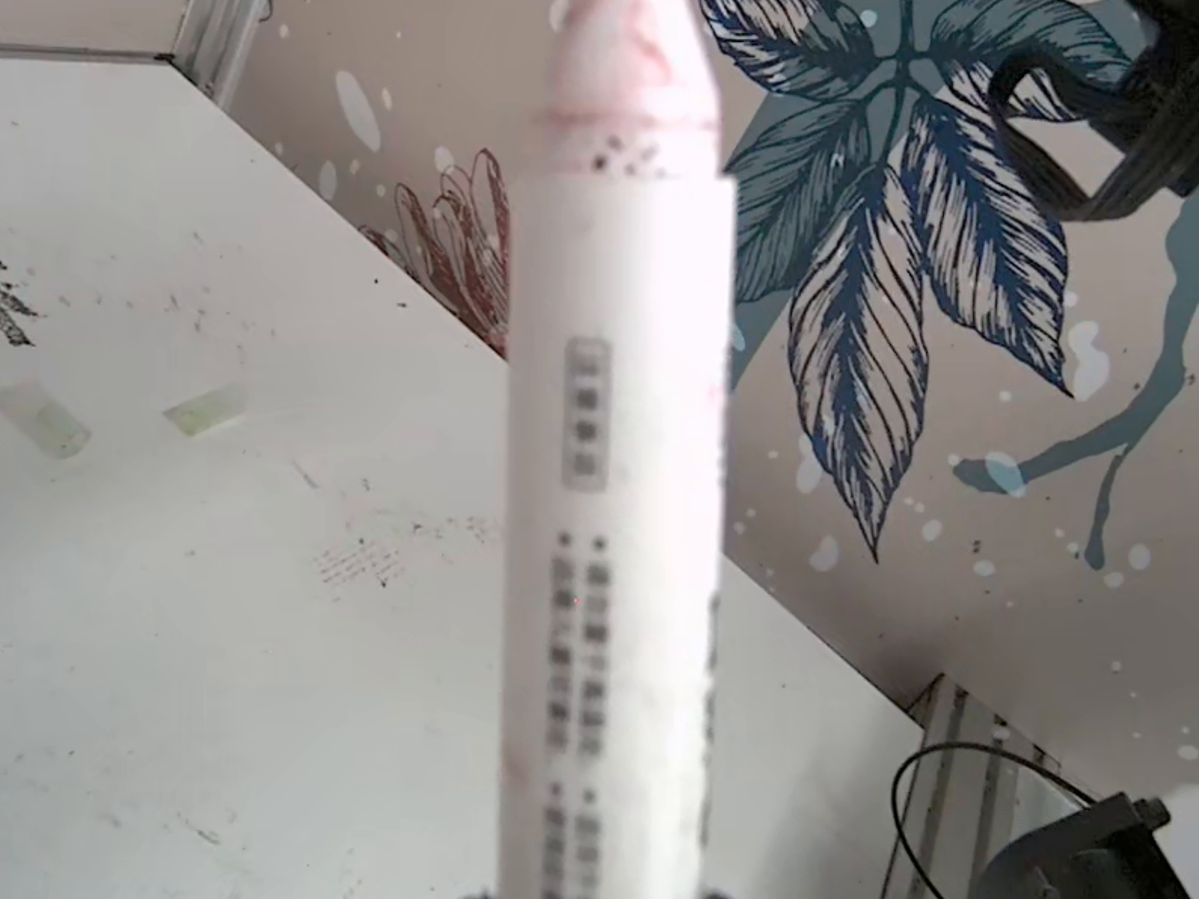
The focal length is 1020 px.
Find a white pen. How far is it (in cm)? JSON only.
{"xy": [617, 178], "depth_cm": 6.1}
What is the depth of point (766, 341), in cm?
68.9
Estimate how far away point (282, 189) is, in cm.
73.3
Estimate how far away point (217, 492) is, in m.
0.472
